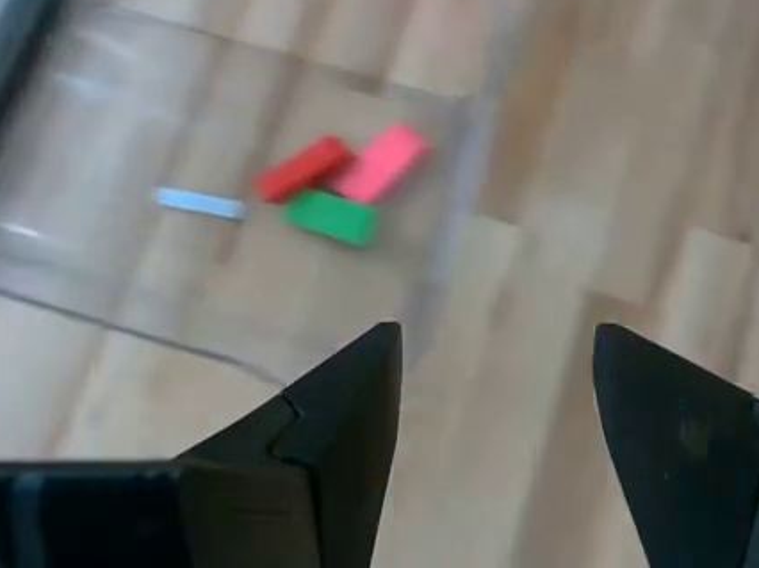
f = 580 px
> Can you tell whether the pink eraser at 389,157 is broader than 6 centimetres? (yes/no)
No.
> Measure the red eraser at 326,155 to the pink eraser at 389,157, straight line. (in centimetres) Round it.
About 3 centimetres apart.
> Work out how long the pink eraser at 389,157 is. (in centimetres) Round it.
It comes to about 5 centimetres.
